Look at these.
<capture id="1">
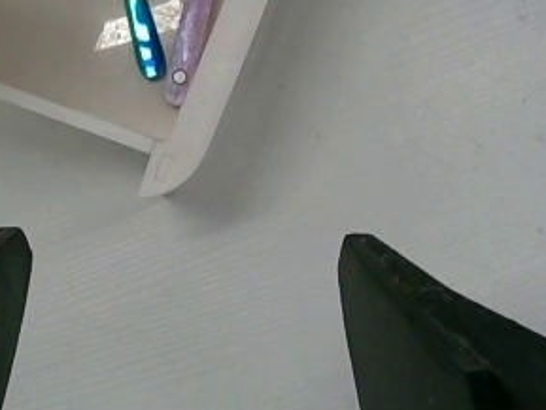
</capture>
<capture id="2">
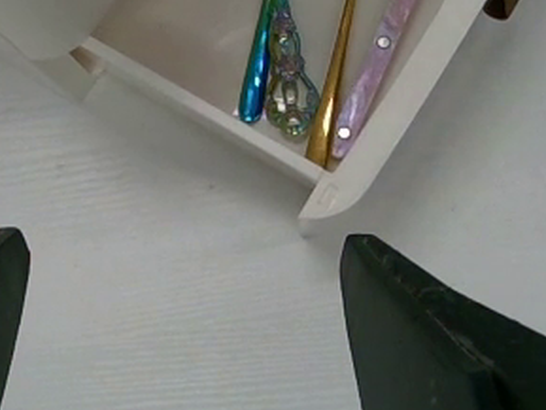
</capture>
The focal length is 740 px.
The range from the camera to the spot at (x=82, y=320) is 13.7 inches.
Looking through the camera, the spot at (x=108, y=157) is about 14.1 inches away.
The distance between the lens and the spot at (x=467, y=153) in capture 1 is 12.6 inches.
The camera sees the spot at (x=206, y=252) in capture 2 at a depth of 13.8 inches.
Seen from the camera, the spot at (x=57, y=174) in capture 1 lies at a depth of 12.4 inches.
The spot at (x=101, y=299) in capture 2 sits 13.8 inches from the camera.
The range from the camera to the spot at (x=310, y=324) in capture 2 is 13.5 inches.
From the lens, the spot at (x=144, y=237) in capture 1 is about 12.5 inches away.
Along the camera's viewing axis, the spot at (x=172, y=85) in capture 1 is 11.9 inches out.
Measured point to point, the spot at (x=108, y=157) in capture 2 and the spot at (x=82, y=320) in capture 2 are 3.1 inches apart.
